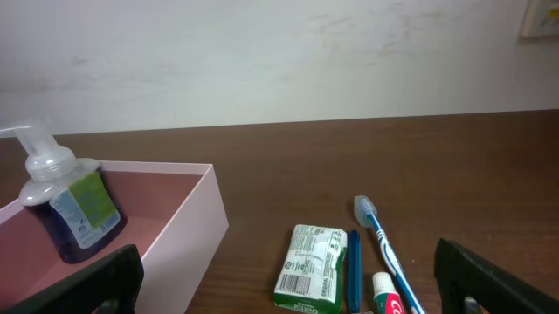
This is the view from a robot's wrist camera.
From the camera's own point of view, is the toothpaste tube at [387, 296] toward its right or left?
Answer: Right
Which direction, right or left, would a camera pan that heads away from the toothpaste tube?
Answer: Left
